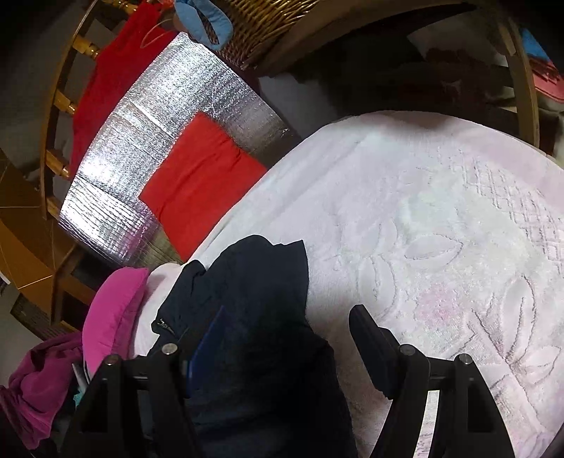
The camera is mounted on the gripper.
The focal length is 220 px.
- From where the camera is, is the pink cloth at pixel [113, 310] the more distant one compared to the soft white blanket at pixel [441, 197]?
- Yep
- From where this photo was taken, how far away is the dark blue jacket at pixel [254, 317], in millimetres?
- About 228 mm from the camera.
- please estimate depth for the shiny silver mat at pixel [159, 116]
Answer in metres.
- About 0.583 m.
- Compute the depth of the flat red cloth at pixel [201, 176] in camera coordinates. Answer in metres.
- I'd estimate 0.588 m.
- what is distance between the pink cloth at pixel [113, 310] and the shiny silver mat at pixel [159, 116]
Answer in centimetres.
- 66.0 cm or so.
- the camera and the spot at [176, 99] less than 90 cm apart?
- Yep
